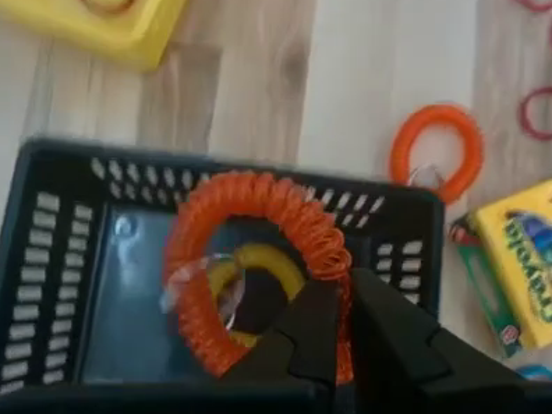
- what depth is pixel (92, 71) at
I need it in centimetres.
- 22.8 cm
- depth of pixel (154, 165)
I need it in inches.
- 6.7 in
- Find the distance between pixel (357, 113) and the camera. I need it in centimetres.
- 22.9 cm
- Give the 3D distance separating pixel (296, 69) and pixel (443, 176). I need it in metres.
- 0.093 m
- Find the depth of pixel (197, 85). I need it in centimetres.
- 22.9 cm
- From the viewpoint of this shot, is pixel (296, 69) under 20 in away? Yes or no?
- yes
